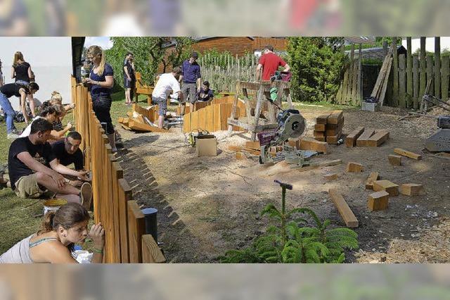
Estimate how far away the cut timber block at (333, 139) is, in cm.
918.0
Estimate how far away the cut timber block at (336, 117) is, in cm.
922.7
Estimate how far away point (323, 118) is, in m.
9.086
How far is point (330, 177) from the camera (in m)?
7.059
